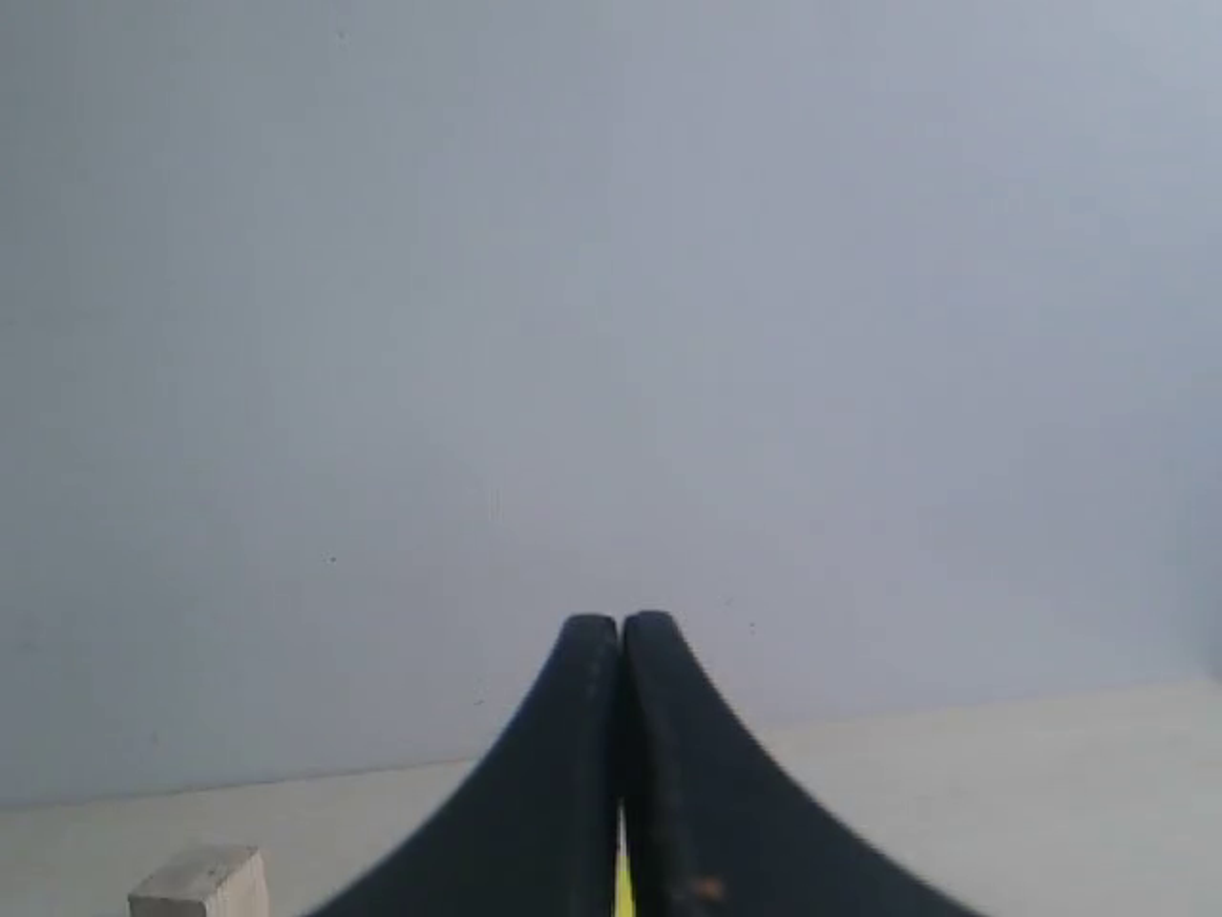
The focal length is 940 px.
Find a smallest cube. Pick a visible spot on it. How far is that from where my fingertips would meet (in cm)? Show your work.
Where the fingertips would meet: at (620, 684), depth ≈ 12.0 cm
Smallest cube: at (205, 879), depth ≈ 51.1 cm
Forward = object depth − fingertip depth = 51.1 − 12.0 = 39.1 cm
Right of the fingertips ≈ -21.8 cm
Down from the fingertips ≈ 21.3 cm
Straight-line distance = √(forward² + right² + down²) = √(39.1² + (-21.8)² + 21.3²) = 49.6 cm
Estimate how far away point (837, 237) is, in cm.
65.2
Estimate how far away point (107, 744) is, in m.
0.725
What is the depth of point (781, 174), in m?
0.645
